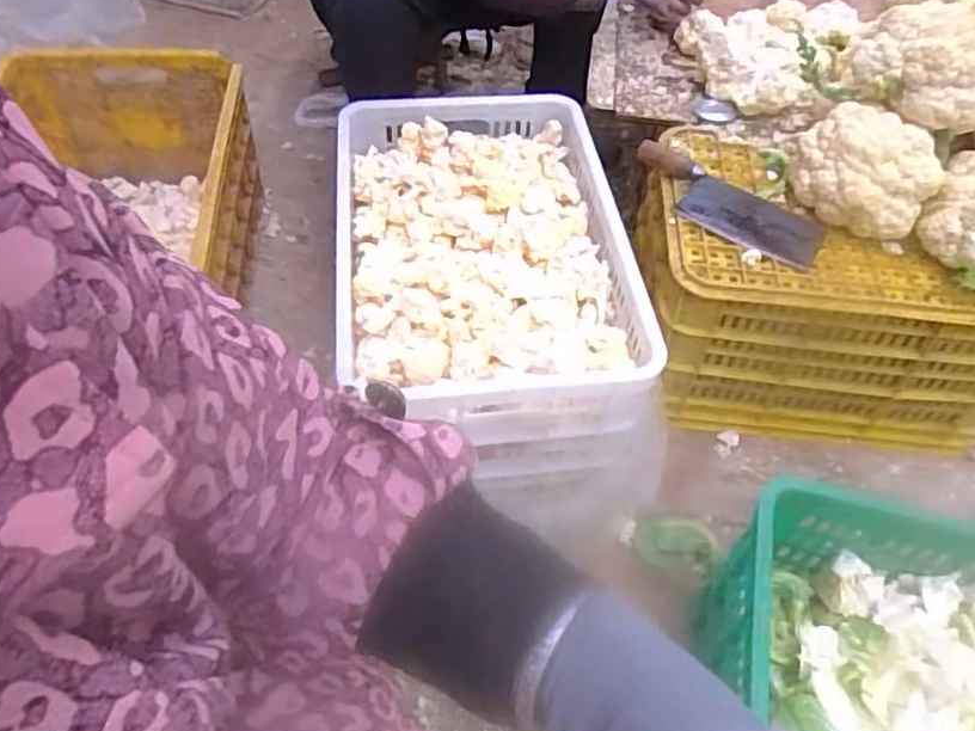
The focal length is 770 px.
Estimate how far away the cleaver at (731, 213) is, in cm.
100.2
